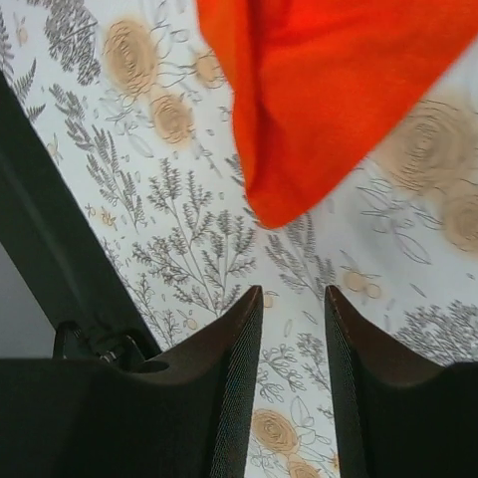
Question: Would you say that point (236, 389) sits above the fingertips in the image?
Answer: No.

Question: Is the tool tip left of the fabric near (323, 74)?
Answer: Yes.

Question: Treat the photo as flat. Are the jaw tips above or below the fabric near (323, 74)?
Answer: Below.

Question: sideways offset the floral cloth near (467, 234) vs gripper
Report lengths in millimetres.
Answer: Right: 79mm.

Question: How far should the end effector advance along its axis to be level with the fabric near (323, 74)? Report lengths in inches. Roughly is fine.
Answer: 3in.

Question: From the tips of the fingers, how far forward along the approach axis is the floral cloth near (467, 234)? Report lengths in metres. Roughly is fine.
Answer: 0.04m.

